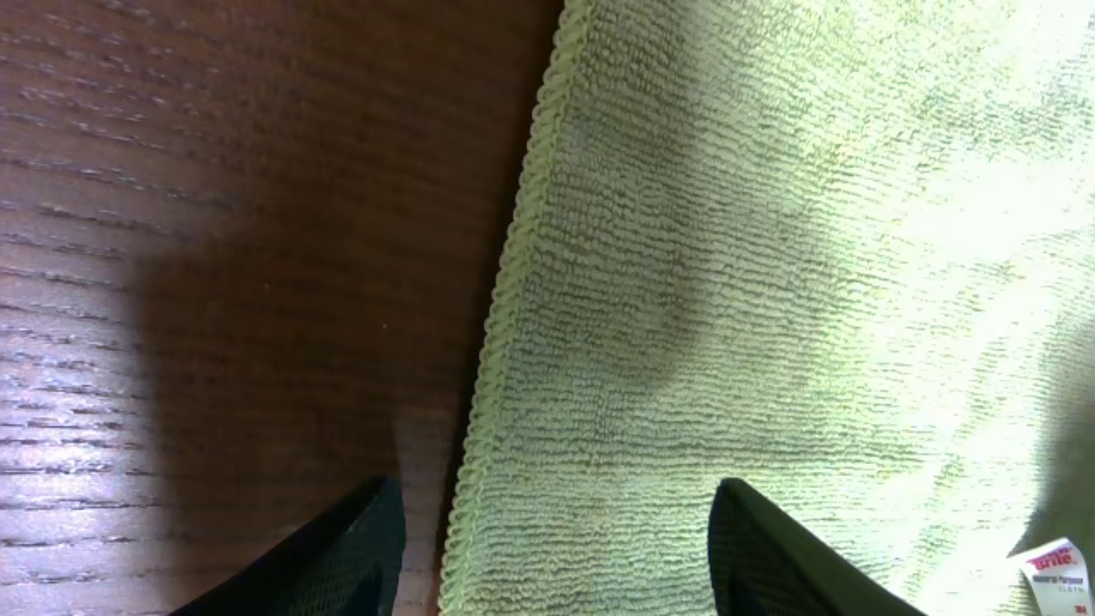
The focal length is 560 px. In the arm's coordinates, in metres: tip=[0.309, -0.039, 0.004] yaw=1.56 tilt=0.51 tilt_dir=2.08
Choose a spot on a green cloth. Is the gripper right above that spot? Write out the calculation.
Green cloth: pixel (793, 313)
Going straight down, the gripper lands at: (507, 460)
Offset right in the image ≈ 0.075 m
Offset up in the image ≈ 0.024 m
Image right, in the arm's axes = (cos(yaw), sin(yaw)) = (cos(1.56), sin(1.56)) = (0.011, 1.000)
Image up, in the arm's axes = (-sin(yaw), cos(yaw)) = (-1.000, 0.011)
Move = offset right × image right + offset up × image up = 0.075 × (0.011, 1.000) + 0.024 × (-1.000, 0.011) = (-0.023, 0.075) m
Goal = tip + move = (0.309, -0.039) + (-0.023, 0.075) = (0.286, 0.036) m
Length of the move = √((-0.023)² + 0.075²) = 0.078 m
Lined up (within 0.02 m)? 0.078 ≥ 0.02, so no
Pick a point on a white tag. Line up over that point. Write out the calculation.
White tag: pixel (1051, 563)
Going straight down, the gripper lands at: (507, 460)
Offset right in the image ≈ 0.221 m
Offset up in the image ≈ -0.086 m
Image right, in the arm's axes = (cos(yaw), sin(yaw)) = (cos(1.56), sin(1.56)) = (0.011, 1.000)
Image up, in the arm's axes = (-sin(yaw), cos(yaw)) = (-1.000, 0.011)
Move = offset right × image right + offset up × image up = 0.221 × (0.011, 1.000) + (-0.086) × (-1.000, 0.011) = (0.088, 0.220) m
Goal = tip + move = (0.309, -0.039) + (0.088, 0.220) = (0.397, 0.181) m
Length of the move = √(0.088² + 0.220²) = 0.237 m
Lined up to begin with (within 0.02 m)? 0.237 ≥ 0.02, so no
